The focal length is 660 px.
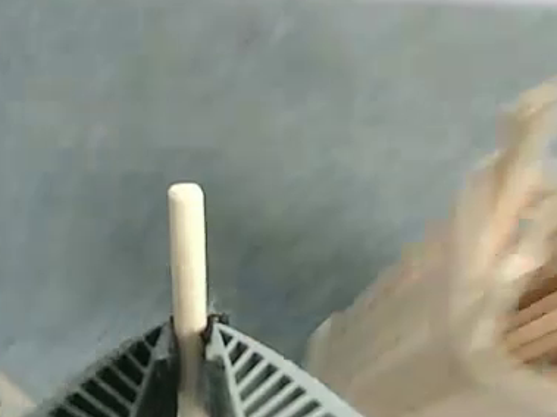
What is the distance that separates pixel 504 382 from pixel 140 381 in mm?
119

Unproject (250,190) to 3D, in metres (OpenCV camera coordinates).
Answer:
(-0.016, -0.011, 0.382)

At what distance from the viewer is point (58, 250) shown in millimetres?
333

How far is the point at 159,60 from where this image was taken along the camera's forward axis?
0.409m

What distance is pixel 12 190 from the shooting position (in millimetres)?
342

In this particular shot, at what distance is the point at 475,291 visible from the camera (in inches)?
7.77

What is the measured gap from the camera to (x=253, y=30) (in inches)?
17.34

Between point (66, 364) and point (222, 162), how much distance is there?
0.479 feet

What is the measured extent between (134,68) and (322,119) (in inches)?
4.72

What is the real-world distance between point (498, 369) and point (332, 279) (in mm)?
179

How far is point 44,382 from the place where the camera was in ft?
0.980

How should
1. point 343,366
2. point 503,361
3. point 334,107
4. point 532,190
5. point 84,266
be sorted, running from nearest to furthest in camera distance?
point 503,361
point 532,190
point 343,366
point 84,266
point 334,107

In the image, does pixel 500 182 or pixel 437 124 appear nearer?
pixel 500 182

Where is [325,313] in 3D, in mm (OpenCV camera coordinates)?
(25, 56, 356)

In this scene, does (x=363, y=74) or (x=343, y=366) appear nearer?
(x=343, y=366)

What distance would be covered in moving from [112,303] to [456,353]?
7.33 inches

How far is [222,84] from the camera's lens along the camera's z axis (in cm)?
41.3

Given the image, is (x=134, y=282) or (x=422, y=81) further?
(x=422, y=81)

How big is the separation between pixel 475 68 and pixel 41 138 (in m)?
0.294

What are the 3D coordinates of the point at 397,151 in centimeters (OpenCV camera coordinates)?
(7.3, -3.5, 42.3)

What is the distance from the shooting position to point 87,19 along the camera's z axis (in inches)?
16.14

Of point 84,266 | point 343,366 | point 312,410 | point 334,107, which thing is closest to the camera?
point 312,410

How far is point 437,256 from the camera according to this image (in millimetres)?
231
